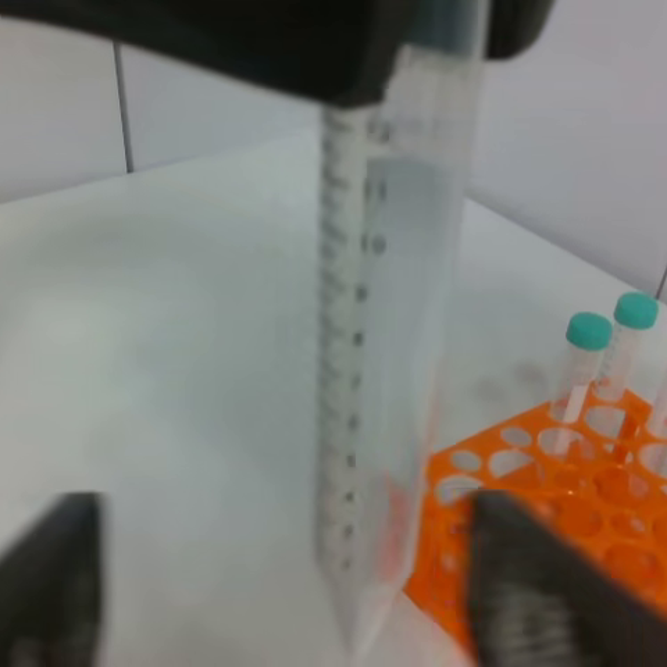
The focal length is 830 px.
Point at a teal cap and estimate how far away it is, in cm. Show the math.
Location: (587, 330)
Opposite edges: (585, 350), (594, 313)
Apparent span = √((594 - 585)² + (350 - 313)²) = 38 px
Physical span ≈ 2.0 cm
Distance = focal length · physical span / apparent span = 830 · 2.0 / 38 = 43.7 cm
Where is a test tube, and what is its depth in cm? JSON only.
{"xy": [637, 309], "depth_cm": 45.2}
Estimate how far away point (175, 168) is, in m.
0.86
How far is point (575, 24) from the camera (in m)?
0.68
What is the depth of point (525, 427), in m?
0.47
